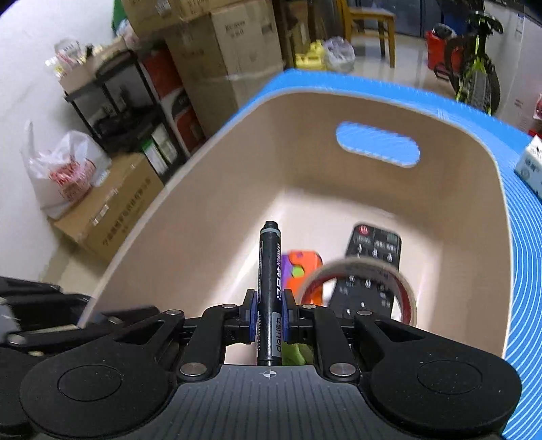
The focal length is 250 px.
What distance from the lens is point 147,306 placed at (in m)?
0.155

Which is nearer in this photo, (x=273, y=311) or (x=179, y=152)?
(x=273, y=311)

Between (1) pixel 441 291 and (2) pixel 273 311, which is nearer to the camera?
(2) pixel 273 311

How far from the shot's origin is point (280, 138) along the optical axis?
23.1cm

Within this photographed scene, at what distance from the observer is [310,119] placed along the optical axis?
21.6 centimetres

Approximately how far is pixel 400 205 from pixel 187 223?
20.1cm

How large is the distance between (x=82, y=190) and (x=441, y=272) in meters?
1.042

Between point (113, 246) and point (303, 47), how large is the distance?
4.617ft

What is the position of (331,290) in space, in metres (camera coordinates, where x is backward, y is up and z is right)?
(-0.194, -0.042, 0.047)

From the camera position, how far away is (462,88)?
0.522 m

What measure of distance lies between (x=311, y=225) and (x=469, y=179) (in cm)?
16.0

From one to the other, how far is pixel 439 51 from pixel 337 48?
0.825 m

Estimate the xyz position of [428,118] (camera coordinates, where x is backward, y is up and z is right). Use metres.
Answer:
(-0.158, 0.095, 0.126)

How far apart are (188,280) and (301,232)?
0.397 ft

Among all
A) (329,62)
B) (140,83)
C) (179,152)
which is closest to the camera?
(140,83)

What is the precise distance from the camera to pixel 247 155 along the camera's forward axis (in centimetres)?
20.9

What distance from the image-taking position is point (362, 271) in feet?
0.624

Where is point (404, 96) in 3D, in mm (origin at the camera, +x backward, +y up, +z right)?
(-369, 260, 246)

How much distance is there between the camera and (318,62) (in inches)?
43.32

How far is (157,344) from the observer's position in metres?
0.066

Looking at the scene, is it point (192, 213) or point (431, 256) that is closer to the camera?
point (192, 213)

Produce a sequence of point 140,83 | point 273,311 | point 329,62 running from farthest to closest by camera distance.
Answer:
point 329,62
point 140,83
point 273,311

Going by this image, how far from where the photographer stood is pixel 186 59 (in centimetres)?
71.0
